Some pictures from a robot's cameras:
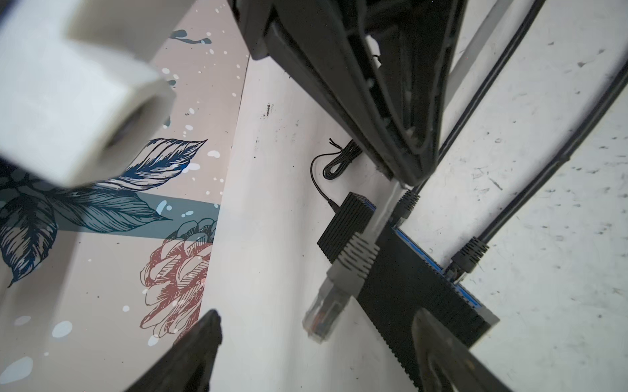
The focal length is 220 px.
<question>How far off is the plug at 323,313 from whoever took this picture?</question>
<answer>0.09 m.</answer>
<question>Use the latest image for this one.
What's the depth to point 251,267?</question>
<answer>0.38 m.</answer>
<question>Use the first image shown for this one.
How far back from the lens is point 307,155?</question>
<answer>0.33 m.</answer>
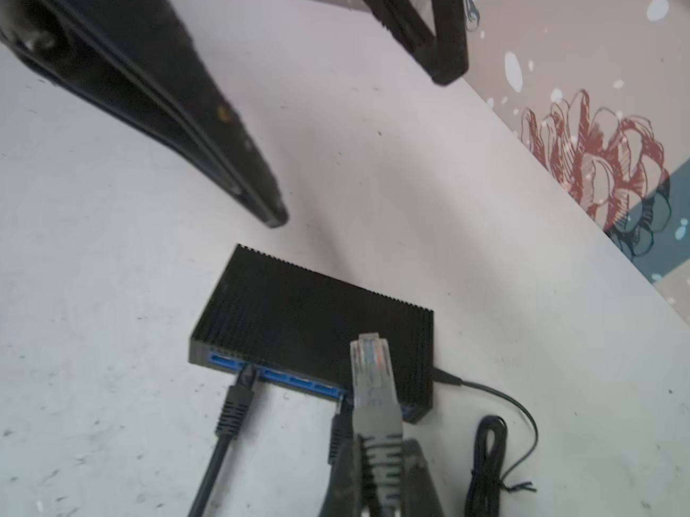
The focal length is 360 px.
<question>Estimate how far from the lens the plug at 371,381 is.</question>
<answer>0.10 m.</answer>
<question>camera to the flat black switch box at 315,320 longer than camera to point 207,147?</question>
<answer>Yep.</answer>
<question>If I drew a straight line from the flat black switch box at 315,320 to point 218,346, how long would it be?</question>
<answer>0.05 m.</answer>
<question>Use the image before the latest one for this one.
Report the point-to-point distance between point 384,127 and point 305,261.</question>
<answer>0.24 m.</answer>
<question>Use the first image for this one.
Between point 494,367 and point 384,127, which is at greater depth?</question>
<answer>Point 494,367.</answer>
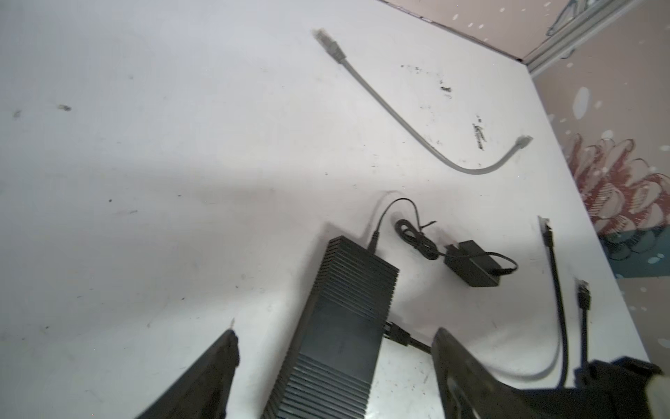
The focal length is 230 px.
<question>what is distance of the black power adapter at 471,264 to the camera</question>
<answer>0.26 m.</answer>
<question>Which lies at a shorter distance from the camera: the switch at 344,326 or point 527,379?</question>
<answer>The switch at 344,326.</answer>
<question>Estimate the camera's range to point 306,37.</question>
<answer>0.30 m.</answer>
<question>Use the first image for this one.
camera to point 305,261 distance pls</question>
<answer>0.29 m.</answer>
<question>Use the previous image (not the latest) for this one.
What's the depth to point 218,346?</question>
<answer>0.20 m.</answer>
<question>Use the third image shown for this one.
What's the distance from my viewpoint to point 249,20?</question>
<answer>0.27 m.</answer>
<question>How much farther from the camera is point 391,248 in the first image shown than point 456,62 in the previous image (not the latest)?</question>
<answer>0.06 m.</answer>
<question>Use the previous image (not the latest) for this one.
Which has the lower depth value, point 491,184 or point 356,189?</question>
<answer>Point 356,189.</answer>
